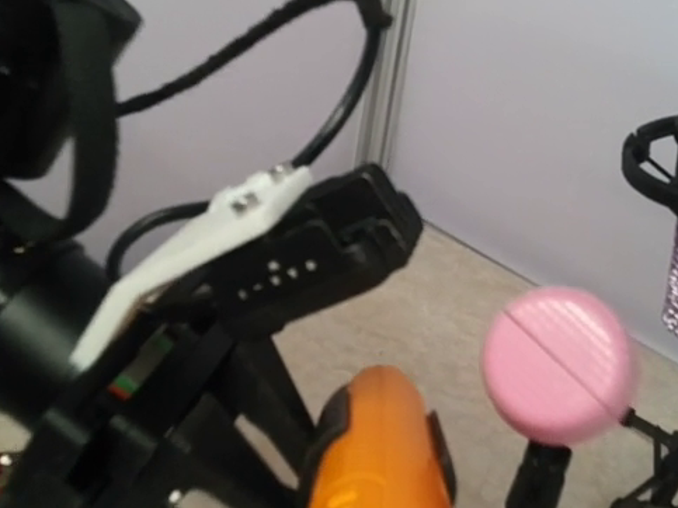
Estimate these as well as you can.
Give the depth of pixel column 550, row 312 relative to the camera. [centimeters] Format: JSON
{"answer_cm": 17.1}
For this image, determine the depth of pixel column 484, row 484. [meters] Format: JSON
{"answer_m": 0.496}
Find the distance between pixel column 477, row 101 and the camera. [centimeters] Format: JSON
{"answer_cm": 74.7}
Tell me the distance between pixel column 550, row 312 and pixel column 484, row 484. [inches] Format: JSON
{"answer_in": 14.3}
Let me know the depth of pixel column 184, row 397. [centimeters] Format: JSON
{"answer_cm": 19.9}
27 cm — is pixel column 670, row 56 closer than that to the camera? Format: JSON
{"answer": false}
